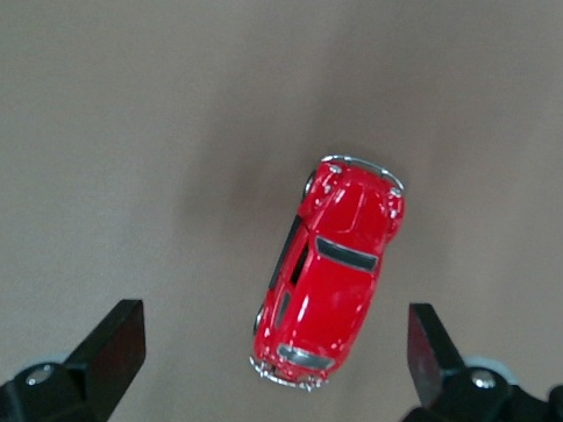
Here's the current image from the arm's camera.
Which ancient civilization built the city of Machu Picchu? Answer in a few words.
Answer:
The Inca civilization
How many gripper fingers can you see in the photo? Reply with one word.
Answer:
Two
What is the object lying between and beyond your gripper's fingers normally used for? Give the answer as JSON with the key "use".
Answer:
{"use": "playing with or collecting"}
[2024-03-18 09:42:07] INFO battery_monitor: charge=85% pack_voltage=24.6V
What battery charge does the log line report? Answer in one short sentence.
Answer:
The battery charge is 85%.
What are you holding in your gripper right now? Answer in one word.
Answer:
Nothing
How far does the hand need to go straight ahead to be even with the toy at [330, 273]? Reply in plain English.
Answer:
To be level with the toy at [330, 273], the gripper must still advance 2.3 cm.
